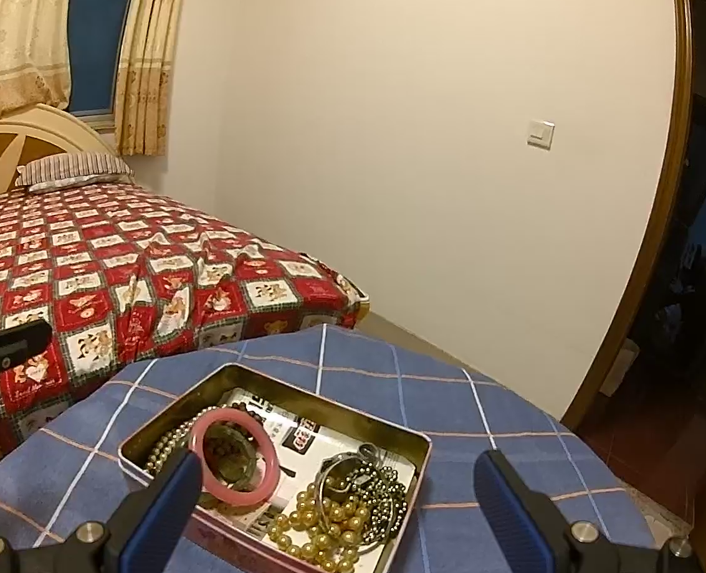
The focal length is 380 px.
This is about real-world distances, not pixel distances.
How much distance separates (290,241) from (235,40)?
1.500 m

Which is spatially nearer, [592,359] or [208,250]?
[208,250]

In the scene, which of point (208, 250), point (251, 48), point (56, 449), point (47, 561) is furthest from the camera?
point (251, 48)

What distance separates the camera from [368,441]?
12.26 inches

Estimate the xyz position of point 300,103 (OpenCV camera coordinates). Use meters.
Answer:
(-0.260, -0.984, 1.849)

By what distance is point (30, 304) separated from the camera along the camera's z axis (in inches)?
16.65

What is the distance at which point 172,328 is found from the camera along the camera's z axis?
468 millimetres

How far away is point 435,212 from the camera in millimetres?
1485

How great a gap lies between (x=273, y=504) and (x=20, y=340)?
0.211 m

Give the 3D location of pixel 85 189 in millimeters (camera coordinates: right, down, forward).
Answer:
(-1222, -513, 1422)

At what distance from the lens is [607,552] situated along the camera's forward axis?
0.054 m

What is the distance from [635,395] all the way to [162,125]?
330.0 centimetres

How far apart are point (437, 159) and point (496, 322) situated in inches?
26.40

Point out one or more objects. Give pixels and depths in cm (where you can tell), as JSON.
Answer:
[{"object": "blue plaid cloth", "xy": [455, 528], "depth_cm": 25.0}, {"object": "pink bangle", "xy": [234, 454]}, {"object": "red teddy-bear quilt", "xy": [109, 275], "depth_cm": 55.3}, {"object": "dark small-bead chain", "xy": [386, 494]}, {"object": "silvery metal bangle", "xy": [347, 467]}]

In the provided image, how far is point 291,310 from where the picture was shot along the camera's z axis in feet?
1.962

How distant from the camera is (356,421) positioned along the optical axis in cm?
30.7

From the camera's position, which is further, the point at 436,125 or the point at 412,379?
the point at 436,125

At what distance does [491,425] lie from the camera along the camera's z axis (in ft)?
1.234
